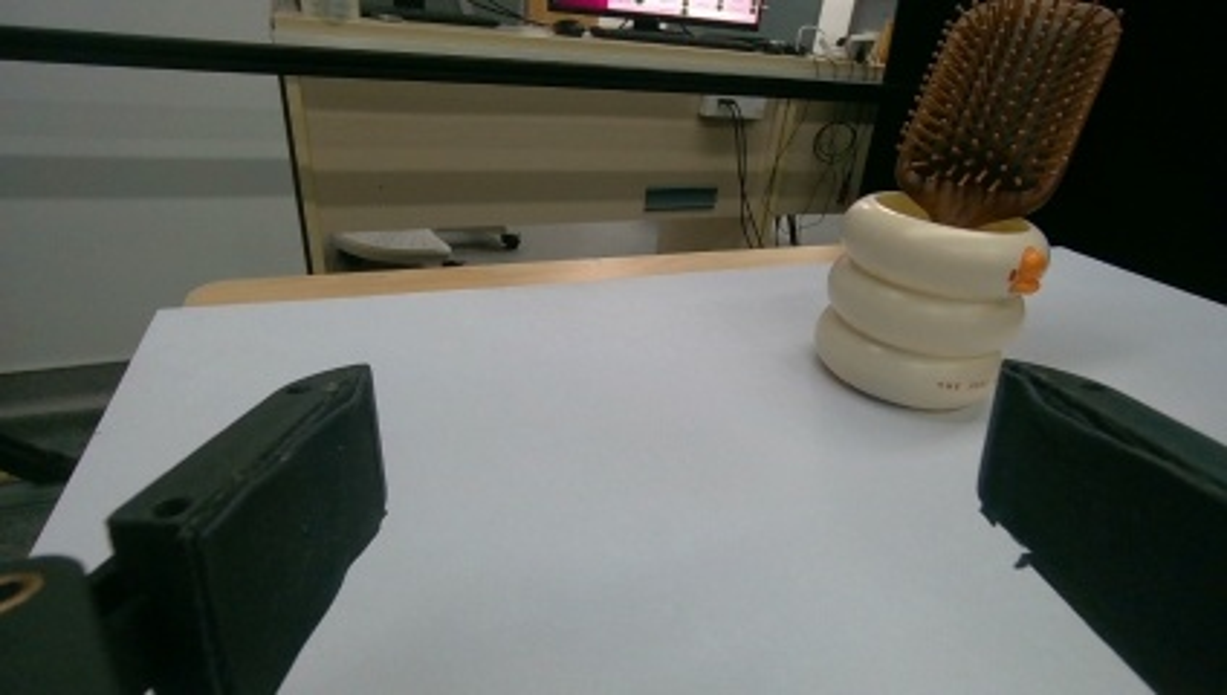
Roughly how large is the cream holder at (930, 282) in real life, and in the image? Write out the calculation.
Physical size ≈ 9.1 cm
Edges: (906, 403), (947, 228)
Apparent size = √((947 - 906)² + (403 - 228)²) = 180 px
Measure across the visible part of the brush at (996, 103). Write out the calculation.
Physical size ≈ 8.1 cm
Edges: (926, 74), (1075, 137)
Apparent size = √((1075 - 926)² + (137 - 74)²) = 162 px
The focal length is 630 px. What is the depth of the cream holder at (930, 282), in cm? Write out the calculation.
Depth = focal length · physical size / apparent size = 630 · 9.1 / 180 = 31.9 cm
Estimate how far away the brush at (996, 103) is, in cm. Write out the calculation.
Depth = focal length · physical size / apparent size = 630 · 8.1 / 162 = 31.5 cm
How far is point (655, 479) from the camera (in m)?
0.266
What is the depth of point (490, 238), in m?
2.212
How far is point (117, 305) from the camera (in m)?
1.212
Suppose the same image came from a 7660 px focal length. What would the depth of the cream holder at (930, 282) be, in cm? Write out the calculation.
Depth = focal length · physical size / apparent size = 7660 · 9.1 / 180 = 387.3 cm
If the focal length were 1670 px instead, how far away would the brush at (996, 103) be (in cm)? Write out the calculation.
Depth = focal length · physical size / apparent size = 1670 · 8.1 / 162 = 83.5 cm
